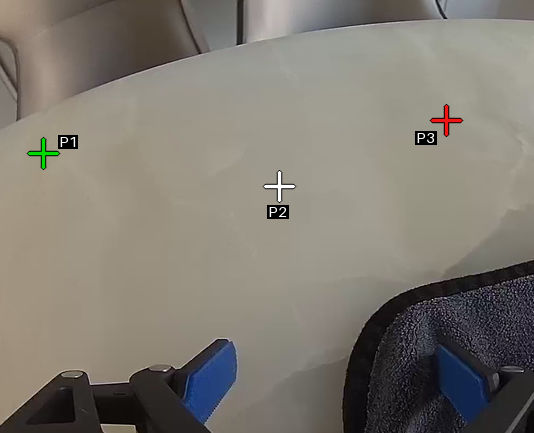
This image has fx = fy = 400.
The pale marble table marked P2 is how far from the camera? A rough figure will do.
0.20 m
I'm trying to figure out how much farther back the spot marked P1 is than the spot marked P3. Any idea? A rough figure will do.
0.04 m
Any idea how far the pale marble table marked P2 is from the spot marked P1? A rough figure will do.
0.17 m
